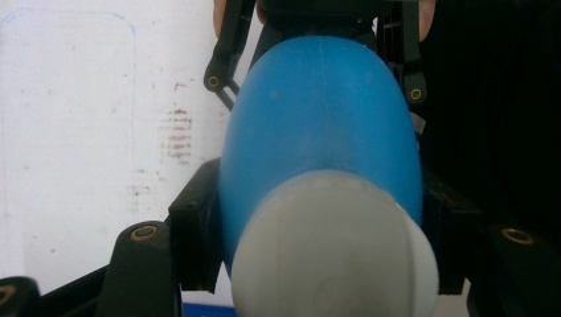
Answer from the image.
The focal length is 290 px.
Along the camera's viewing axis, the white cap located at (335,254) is 2.0in out.
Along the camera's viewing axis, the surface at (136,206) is 15.2in out.
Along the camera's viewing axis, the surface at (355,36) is 5.2in out.
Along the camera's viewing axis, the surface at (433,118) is 19.4in out.
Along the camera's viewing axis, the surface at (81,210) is 15.4in out.
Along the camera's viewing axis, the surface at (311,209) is 2.1in out.
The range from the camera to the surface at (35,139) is 15.0in.
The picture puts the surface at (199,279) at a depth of 2.9in.
